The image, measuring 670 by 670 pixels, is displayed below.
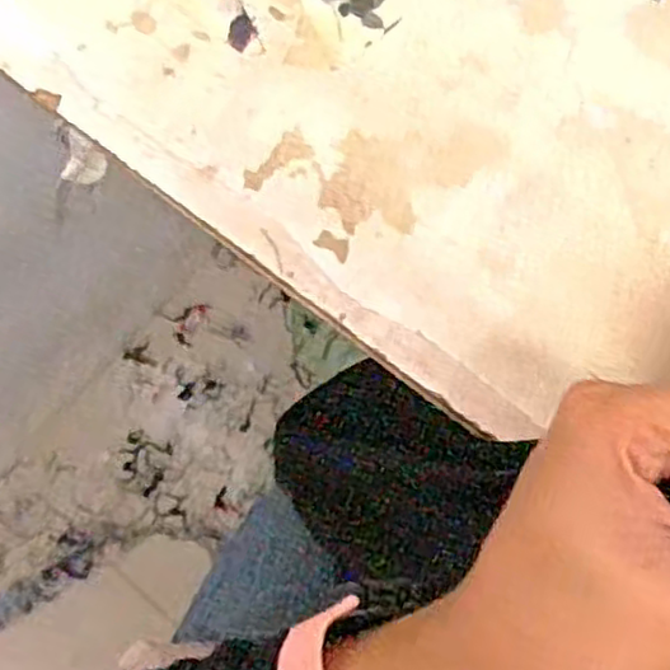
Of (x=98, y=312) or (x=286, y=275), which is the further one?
(x=98, y=312)

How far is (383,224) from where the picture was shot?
0.377 meters

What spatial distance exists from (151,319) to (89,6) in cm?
70.8

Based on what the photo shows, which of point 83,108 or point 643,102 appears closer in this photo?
point 643,102

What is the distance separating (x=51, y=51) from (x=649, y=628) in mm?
380

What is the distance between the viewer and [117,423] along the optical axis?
45.09 inches

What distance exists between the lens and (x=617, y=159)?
36.8cm

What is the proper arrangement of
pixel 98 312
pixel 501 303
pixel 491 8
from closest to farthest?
pixel 501 303 → pixel 491 8 → pixel 98 312

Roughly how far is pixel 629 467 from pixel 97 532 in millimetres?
1004

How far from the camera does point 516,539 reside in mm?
218

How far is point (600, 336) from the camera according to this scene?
34.9 cm

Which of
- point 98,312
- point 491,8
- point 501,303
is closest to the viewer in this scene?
point 501,303

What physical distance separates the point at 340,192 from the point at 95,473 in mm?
860

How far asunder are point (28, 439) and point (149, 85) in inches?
30.78

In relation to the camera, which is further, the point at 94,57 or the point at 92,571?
the point at 92,571

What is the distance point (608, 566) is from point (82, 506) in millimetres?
997

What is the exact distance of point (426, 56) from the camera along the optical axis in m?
0.398

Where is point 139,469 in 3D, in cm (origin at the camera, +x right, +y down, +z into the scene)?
(-24.7, 16.9, 113.2)

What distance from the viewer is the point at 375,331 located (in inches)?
14.32

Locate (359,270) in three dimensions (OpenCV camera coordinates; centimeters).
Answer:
(1.1, -3.0, 37.4)

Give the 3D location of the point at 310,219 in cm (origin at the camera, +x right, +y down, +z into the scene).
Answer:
(-1.0, -5.4, 38.3)

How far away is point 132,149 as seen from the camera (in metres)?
0.405

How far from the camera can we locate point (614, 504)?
197 mm
